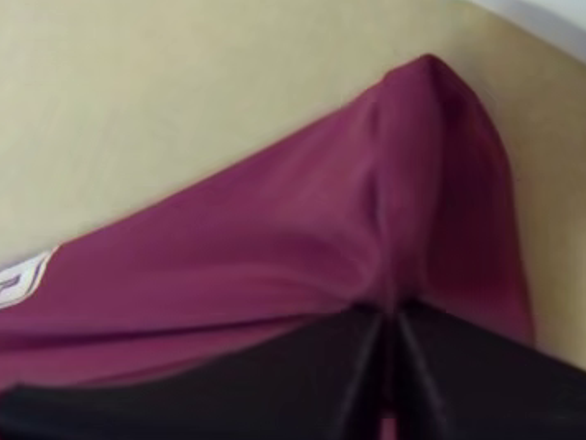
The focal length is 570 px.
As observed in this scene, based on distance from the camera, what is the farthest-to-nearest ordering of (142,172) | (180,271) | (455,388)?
1. (142,172)
2. (180,271)
3. (455,388)

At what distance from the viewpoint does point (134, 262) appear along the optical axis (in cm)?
19.8

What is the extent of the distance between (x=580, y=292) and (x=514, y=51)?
0.076 m

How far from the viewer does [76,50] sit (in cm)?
23.3

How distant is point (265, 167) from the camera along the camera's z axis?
184 mm

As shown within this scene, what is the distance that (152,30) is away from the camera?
216mm

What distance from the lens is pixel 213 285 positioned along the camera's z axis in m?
0.185

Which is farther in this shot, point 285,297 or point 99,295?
point 99,295

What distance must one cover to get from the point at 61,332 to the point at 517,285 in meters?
0.165

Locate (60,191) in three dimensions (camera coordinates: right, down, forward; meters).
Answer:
(-0.100, -0.010, 0.228)

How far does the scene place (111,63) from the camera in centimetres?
22.3

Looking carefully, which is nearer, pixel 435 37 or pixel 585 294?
pixel 585 294

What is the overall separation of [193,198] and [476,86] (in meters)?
0.101

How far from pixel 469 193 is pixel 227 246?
0.079 meters

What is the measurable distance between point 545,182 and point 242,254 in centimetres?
9.6

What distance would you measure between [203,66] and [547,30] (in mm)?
122

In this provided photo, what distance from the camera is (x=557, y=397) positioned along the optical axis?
0.050 meters

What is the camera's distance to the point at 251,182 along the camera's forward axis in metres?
0.184

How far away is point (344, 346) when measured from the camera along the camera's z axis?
75mm

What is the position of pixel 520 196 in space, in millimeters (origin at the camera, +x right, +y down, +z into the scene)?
(66, -6, 154)

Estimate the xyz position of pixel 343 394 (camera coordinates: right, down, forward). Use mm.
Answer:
(5, 18, 58)

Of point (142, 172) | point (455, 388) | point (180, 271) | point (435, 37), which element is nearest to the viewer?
point (455, 388)

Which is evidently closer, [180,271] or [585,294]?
[585,294]
